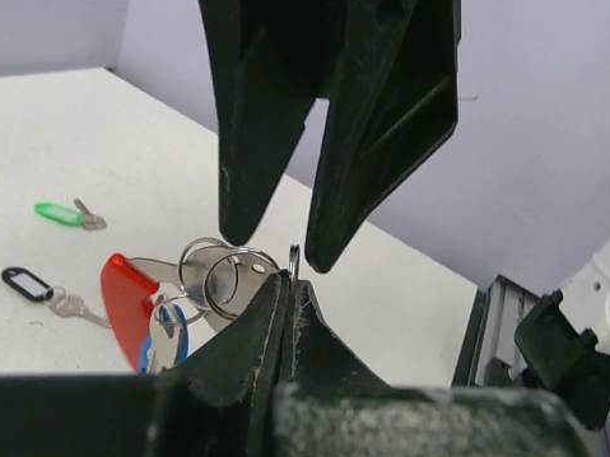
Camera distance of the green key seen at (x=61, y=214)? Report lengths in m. ~0.499m
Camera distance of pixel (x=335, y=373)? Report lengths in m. ~0.078m
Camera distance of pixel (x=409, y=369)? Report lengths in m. ~0.509m
